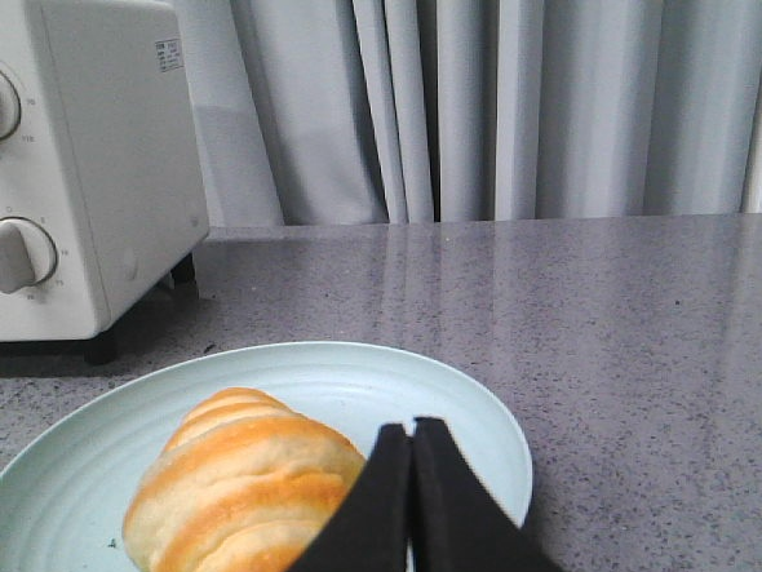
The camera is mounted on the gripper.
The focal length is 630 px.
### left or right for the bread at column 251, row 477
left

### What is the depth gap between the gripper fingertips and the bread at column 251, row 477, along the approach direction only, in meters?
0.081 m

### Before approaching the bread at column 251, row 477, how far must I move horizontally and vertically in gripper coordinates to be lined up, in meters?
0.056 m left, then 0.061 m down

